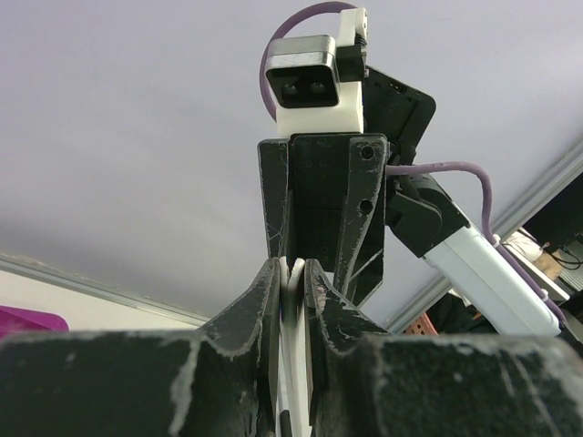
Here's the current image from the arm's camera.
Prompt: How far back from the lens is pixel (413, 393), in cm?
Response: About 3.0 centimeters from the camera.

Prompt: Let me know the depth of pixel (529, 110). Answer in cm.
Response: Depth: 62.5 centimeters.

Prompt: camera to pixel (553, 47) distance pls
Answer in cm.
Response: Close to 56.9 centimeters.

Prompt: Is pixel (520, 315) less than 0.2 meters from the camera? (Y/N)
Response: N.

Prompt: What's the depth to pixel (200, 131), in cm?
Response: About 55.2 centimeters.

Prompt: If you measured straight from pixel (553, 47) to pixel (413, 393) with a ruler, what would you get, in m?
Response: Best guess: 0.734 meters.

